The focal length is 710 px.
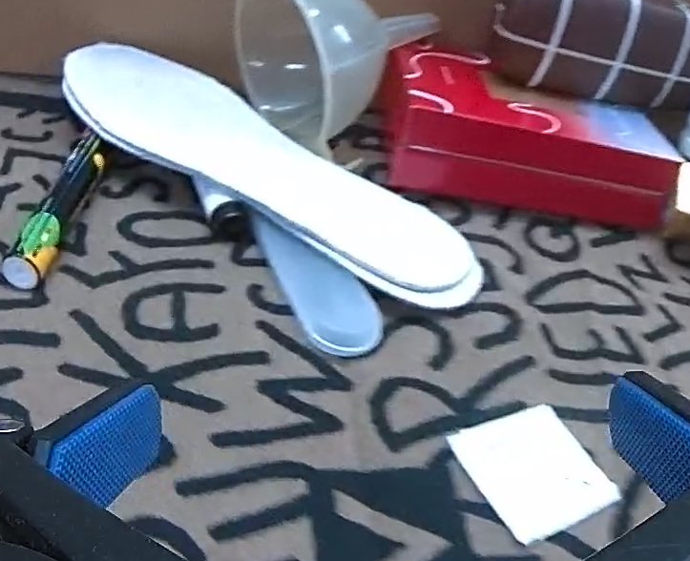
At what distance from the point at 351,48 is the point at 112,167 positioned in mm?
123

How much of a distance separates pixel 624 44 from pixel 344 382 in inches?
9.07

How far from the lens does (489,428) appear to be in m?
0.233

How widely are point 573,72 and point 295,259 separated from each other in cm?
18.1

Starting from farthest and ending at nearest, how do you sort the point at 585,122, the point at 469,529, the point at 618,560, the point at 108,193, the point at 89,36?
the point at 89,36
the point at 585,122
the point at 108,193
the point at 469,529
the point at 618,560

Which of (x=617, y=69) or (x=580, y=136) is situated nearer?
(x=580, y=136)

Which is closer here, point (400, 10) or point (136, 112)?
point (136, 112)

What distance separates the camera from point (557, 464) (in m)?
0.223

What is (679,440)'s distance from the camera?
0.336 ft

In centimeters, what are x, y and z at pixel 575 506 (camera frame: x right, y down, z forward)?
(7.2, 7.3, 21.0)

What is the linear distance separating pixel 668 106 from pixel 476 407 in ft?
0.781

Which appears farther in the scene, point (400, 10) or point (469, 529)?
point (400, 10)

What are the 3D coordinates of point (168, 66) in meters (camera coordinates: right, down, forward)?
(-0.093, -0.110, 0.353)

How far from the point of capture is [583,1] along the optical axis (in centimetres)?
31.7

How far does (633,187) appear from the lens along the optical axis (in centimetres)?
32.5

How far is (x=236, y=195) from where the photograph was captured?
288 millimetres

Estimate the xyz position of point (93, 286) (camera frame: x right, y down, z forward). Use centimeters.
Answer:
(-9.3, 0.4, 25.2)

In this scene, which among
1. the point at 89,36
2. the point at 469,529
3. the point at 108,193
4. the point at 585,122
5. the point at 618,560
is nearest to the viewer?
the point at 618,560

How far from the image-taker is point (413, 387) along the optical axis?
24.4 centimetres

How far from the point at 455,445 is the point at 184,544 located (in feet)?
0.303

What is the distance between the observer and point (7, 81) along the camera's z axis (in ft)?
1.171

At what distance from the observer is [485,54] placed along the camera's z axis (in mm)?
384

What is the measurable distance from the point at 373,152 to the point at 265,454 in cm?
18.9
